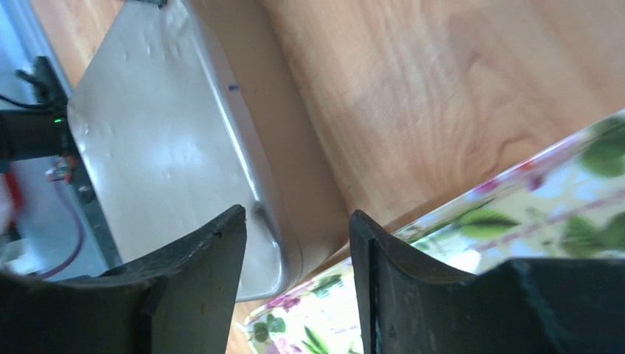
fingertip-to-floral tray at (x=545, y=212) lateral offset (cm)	right: 10.8
